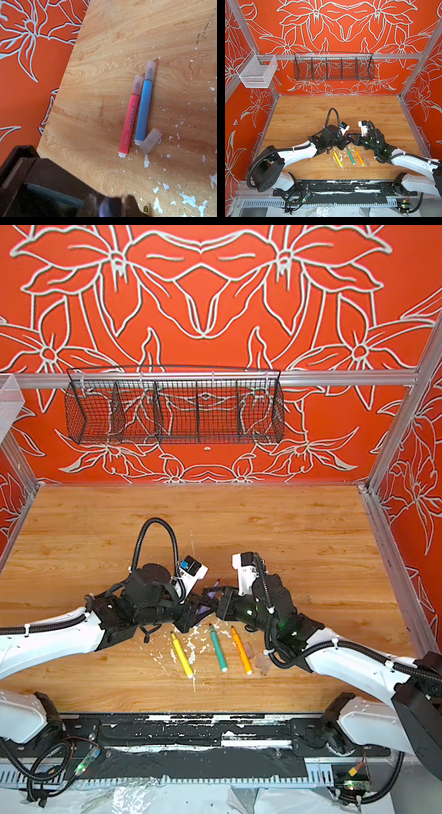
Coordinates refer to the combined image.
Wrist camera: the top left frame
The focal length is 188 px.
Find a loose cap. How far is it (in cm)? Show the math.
Location: (150, 141)
Opposite edges: (143, 152), (158, 130)
Size in the image = √((158 - 143)² + (152 - 130)²) = 27 px
True size ≈ 3.7 cm
Distance = focal length · true size / size in the image = 188 · 3.7 / 27 = 25.8 cm
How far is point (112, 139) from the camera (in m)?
0.352
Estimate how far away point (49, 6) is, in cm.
70.3
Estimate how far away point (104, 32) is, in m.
0.542
